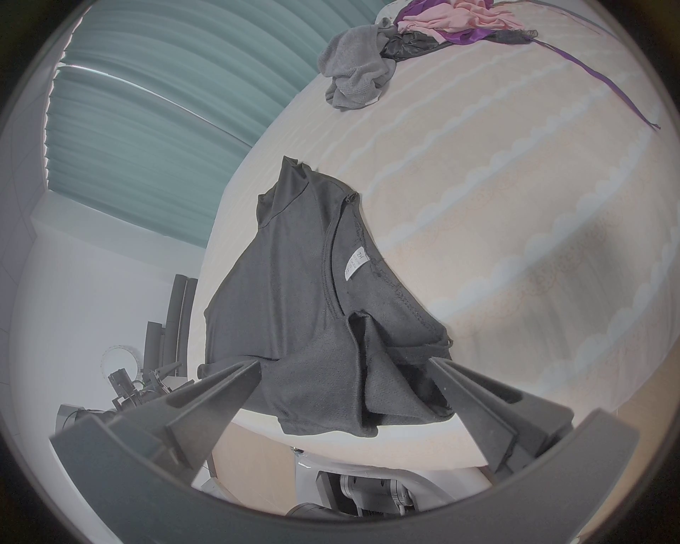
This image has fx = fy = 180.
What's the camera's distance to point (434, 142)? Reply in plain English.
Roughly 6.3 inches.
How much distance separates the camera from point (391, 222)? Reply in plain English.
6.8 inches, roughly.
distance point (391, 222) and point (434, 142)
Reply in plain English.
Best guess: 4.2 inches.
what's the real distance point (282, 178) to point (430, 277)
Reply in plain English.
About 12.6 inches, straight-line.
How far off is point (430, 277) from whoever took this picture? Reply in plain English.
Point (430, 277) sits about 5.3 inches away.
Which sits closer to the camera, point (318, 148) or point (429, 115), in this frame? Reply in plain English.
Should be point (429, 115).
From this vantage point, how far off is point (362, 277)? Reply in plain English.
The camera is 6.7 inches from point (362, 277).
